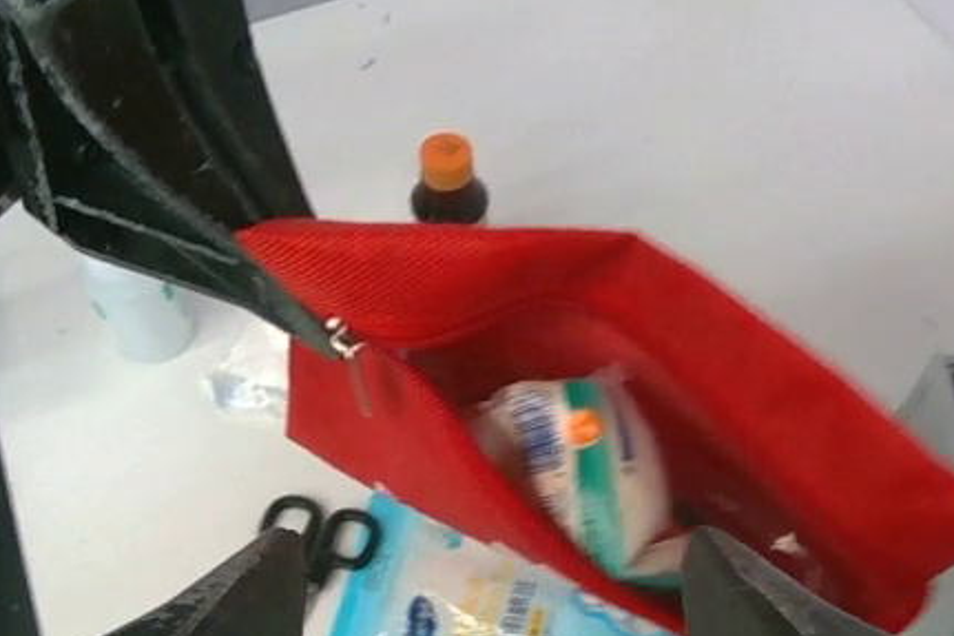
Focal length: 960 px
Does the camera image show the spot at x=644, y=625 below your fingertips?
Yes.
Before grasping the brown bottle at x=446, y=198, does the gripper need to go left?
Yes.
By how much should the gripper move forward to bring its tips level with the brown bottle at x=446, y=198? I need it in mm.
346 mm.
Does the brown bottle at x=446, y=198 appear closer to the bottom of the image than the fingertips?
No.
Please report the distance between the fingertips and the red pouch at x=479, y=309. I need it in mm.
83 mm.
